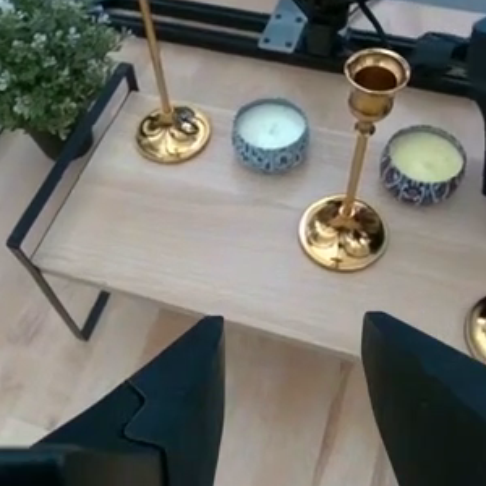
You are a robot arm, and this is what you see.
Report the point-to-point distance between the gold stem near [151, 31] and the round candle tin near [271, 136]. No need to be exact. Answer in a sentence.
I'd say 119 millimeters.

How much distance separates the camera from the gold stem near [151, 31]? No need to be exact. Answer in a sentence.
I'd say 375 millimeters.

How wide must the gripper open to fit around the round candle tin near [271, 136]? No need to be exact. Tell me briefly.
The round candle tin near [271, 136]: about 60 millimeters.

